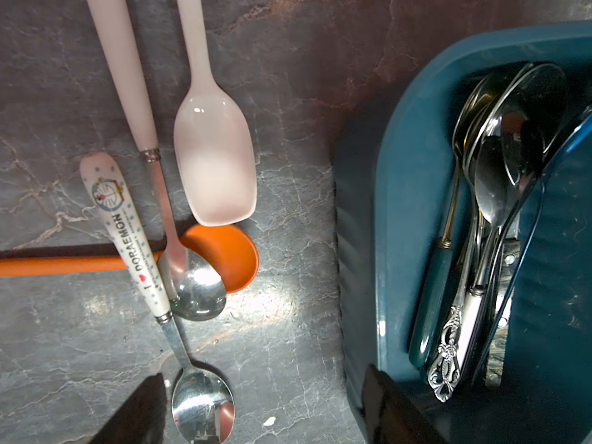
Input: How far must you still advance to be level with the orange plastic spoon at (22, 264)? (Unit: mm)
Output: 60 millimetres
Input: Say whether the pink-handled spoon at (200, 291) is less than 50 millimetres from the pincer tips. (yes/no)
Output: no
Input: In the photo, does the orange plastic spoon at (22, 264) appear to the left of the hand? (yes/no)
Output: yes
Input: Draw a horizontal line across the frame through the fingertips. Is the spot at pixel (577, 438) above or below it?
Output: below
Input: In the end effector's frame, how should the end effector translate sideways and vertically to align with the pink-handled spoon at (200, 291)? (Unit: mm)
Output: left by 35 millimetres / down by 21 millimetres
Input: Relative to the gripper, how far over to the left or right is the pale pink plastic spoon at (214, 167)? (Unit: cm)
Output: left by 2.5 centimetres
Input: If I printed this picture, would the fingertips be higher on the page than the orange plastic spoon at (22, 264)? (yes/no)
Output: no
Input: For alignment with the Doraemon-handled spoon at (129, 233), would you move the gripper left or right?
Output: left
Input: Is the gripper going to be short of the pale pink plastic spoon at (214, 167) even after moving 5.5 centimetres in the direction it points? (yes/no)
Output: yes
